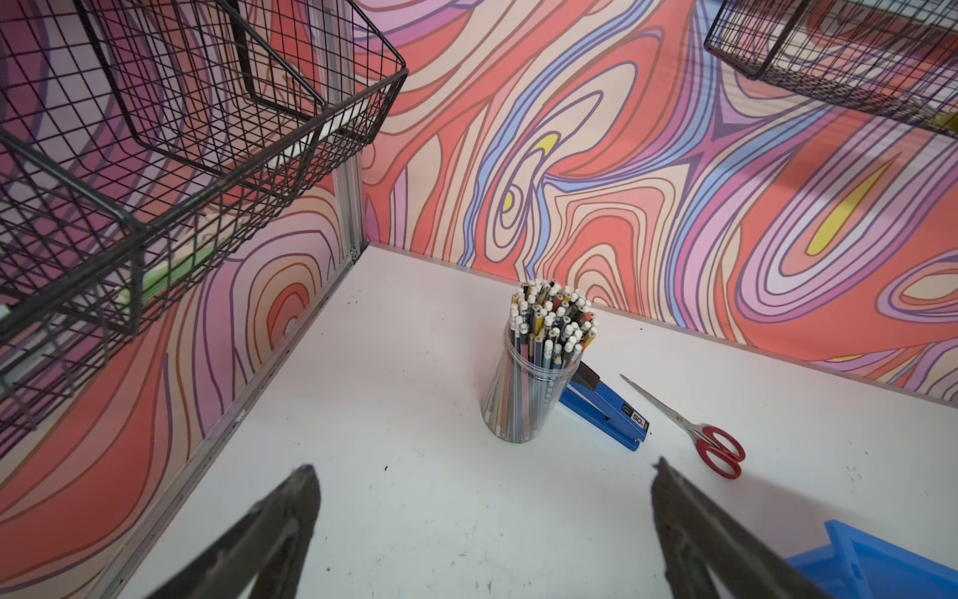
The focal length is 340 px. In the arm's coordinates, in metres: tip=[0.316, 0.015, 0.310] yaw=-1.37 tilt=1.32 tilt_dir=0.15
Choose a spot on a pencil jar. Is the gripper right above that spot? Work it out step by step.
Pencil jar: at (539, 373)
Where the gripper would land: below the image
Gap right in the image ~ 0.088 m
Gap up in the image ~ 0.157 m
Image right, in the arm's axes = (cos(yaw), sin(yaw)) = (cos(-1.37), sin(-1.37)) = (0.199, -0.980)
Image up, in the arm's axes = (-sin(yaw), cos(yaw)) = (0.980, 0.199)
Move = gap right * image right + gap up * image up = 0.088 * (0.199, -0.980) + 0.157 * (0.980, 0.199) = (0.171, -0.055) m
New position = tip + move = (0.316, 0.015) + (0.171, -0.055) = (0.487, -0.040) m
Length of the move = sqrt(0.171**2 + (-0.055)**2) = 0.180 m
Lined up (within 0.02 m)? 0.180 >= 0.02, so no
